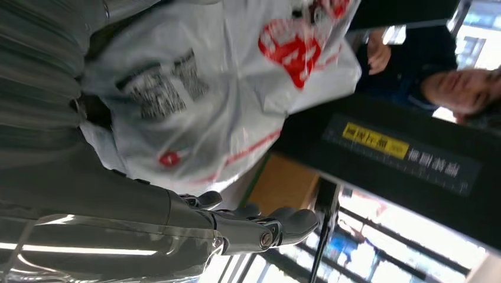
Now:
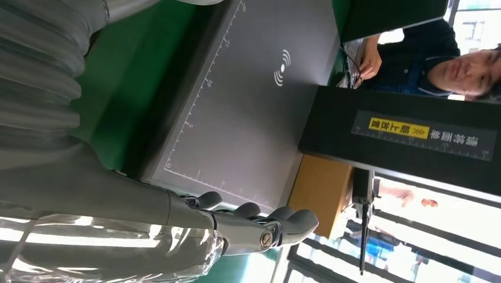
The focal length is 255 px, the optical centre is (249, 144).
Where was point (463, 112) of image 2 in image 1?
[449, 136]
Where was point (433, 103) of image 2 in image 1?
[418, 119]
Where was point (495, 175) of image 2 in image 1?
[469, 213]
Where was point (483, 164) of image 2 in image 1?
[459, 198]
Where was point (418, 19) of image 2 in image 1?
[425, 18]
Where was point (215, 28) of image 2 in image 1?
out of view
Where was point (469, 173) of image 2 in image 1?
[442, 206]
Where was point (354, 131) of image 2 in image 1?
[326, 136]
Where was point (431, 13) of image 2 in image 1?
[437, 13]
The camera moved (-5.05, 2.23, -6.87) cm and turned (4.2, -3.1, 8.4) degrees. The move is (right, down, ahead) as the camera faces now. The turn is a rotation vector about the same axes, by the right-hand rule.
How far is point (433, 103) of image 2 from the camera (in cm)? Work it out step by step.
Match in image 1: (418, 119)
Lens distortion: small
Without the rotation = (418, 119) rotated by (-4.2, 3.1, -8.4) degrees = (433, 111)
Shift in y = 111 - 103 = 8 px, too small to triangulate
Depth ≈ 43.1 cm
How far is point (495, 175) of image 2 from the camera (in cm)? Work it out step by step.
Match in image 1: (469, 213)
Lens distortion: small
Without the rotation = (469, 213) rotated by (-4.2, 3.1, -8.4) degrees = (509, 201)
Shift in y = 201 - 175 = 26 px
Pixels from centre = 201 - 144 = 57 px
Depth = (focal length × move down - pixels from centre × move ahead) / shift = (255 × 2.23 - 57 × (-6.87)) / 26 = (568.65 - (-391.59)) / 26 = 960.24 / 26 = 36.9 cm
